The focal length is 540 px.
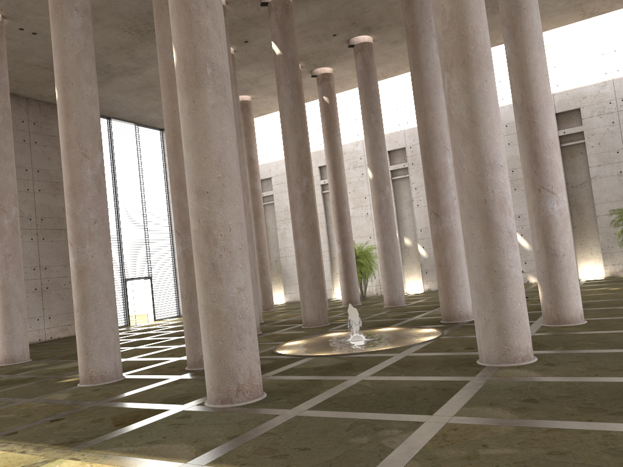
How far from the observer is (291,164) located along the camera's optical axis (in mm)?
16634

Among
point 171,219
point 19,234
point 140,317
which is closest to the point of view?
point 19,234

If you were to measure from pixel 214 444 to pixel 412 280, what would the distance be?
73.6 feet

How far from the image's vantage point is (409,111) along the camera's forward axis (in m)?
27.2

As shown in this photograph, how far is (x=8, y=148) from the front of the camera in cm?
1607

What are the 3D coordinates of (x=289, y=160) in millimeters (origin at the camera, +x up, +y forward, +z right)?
(2262, 16646, -666)

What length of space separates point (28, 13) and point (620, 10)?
22.6 metres

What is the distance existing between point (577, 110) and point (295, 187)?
47.5ft

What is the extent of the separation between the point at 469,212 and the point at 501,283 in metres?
1.17

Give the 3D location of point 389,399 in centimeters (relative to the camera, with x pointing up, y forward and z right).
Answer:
(-209, 680, 98)

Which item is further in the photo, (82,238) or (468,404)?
(82,238)

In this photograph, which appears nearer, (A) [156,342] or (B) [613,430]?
(B) [613,430]

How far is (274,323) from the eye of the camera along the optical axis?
18.9m

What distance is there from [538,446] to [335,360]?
18.4ft

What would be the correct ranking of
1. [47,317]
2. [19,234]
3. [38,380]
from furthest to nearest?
[47,317]
[19,234]
[38,380]

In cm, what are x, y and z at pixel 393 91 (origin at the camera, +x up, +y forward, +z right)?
(727, 2763, 419)

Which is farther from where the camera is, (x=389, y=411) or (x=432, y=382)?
(x=432, y=382)

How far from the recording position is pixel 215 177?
7.60m

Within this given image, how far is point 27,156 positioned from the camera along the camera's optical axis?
75.5ft

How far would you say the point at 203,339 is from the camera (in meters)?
7.61

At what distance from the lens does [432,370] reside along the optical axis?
8243mm

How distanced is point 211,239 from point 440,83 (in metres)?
9.10

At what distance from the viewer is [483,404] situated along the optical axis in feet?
20.0
